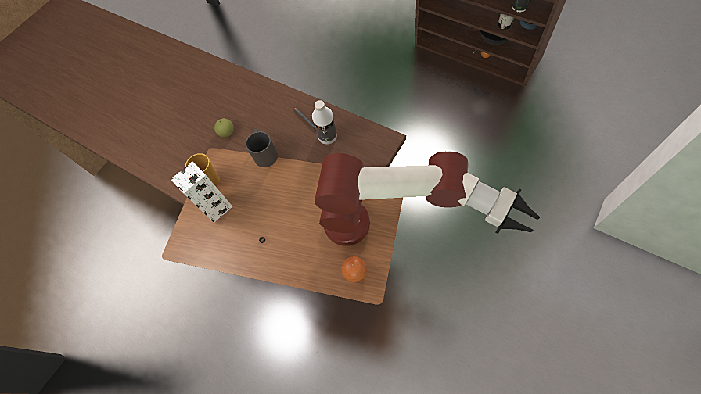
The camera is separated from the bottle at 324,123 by 4.2 feet.
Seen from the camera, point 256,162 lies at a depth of 4.4 feet.
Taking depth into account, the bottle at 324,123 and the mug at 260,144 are 0.8 feet apart.
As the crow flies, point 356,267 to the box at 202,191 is 1.6 feet.
